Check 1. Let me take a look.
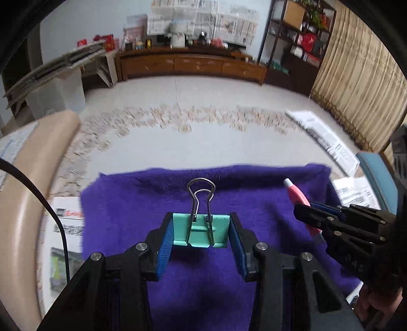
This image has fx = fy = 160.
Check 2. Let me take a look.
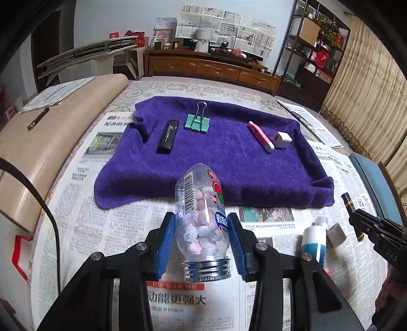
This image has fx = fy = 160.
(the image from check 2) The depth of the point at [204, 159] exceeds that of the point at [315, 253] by 3.9 inches.
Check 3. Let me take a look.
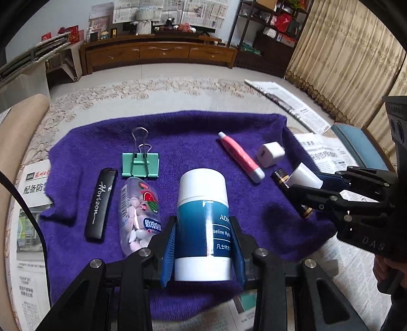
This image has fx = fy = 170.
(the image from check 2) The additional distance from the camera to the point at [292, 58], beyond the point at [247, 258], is 61.2 inches.
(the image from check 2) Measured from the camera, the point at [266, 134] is 12.1 inches away.
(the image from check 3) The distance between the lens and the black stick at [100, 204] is 5.3 inches.
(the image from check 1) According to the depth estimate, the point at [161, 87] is 52.3 inches from the camera.
